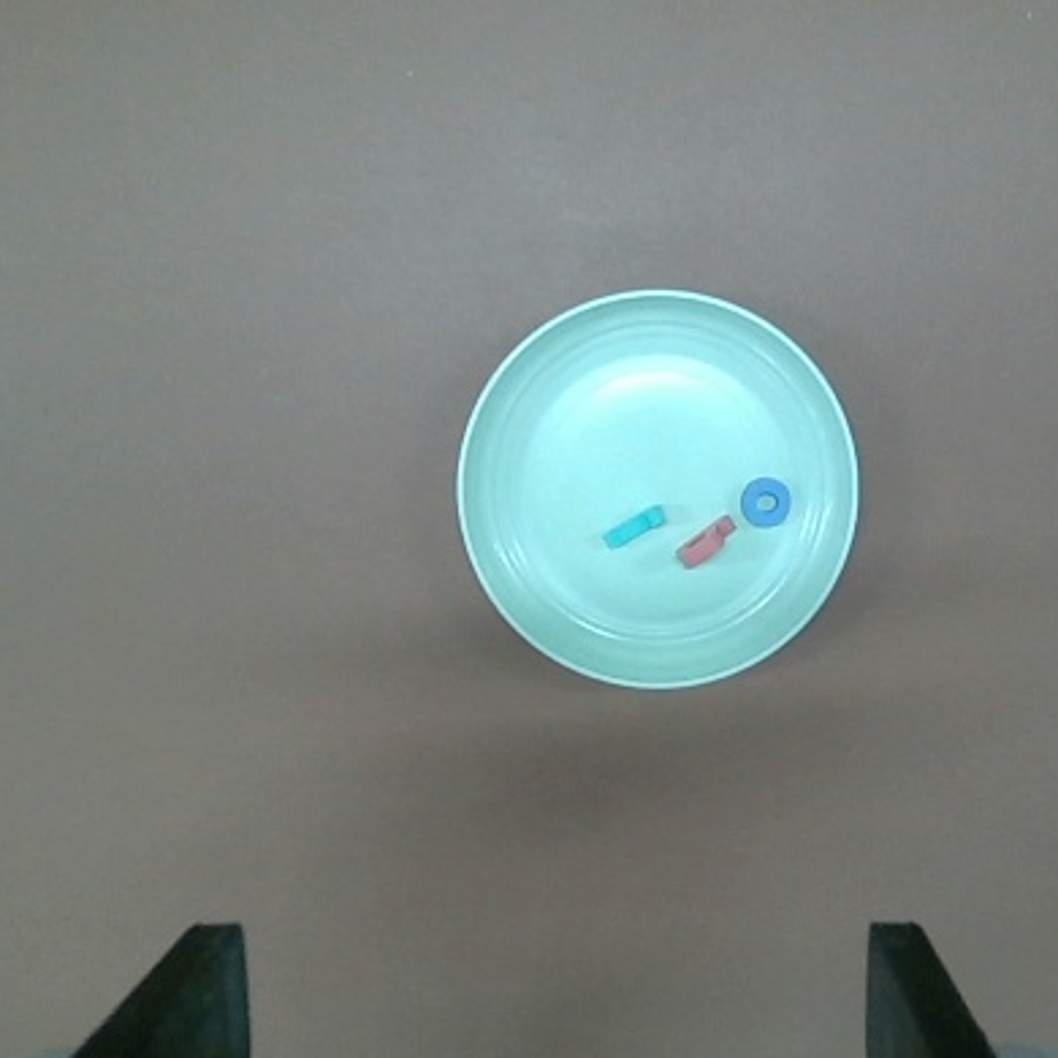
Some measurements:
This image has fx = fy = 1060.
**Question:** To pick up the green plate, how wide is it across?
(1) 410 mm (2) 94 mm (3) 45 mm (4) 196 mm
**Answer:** 4

